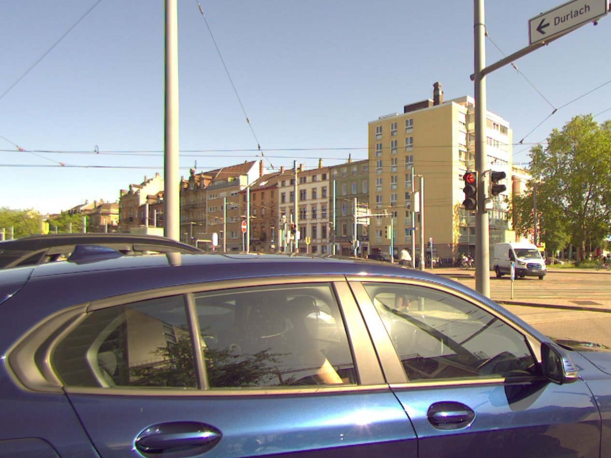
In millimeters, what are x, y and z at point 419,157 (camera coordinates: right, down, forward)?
(17366, -10275, 70382)

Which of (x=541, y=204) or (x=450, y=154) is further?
(x=450, y=154)

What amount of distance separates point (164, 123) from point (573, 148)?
59.9m

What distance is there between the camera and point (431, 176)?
68717 millimetres

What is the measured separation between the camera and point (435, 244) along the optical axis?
6786cm

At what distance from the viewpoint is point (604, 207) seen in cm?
6231

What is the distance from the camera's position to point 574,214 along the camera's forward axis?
218 feet

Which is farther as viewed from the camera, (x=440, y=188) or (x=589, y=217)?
(x=440, y=188)

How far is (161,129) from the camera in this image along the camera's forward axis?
29.0 ft

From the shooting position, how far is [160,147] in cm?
883

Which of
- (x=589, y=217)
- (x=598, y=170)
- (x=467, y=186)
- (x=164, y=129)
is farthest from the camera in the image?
(x=589, y=217)

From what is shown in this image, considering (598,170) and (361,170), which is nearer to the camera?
(598,170)

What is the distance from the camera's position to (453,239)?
66744 mm

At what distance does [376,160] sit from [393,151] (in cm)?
354

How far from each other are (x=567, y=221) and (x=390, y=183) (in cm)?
2668

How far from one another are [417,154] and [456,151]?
5798mm

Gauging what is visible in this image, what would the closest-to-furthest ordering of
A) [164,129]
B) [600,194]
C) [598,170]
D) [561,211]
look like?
[164,129] < [598,170] < [600,194] < [561,211]

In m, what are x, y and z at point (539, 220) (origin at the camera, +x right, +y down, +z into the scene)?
(31.61, -1.09, 61.08)

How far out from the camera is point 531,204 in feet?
195

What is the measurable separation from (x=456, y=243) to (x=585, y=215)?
56.7 ft

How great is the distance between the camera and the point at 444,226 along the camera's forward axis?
219 ft

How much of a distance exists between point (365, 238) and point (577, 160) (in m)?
33.5

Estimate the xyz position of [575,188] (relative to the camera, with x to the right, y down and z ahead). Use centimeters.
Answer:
(3529, -518, 5893)
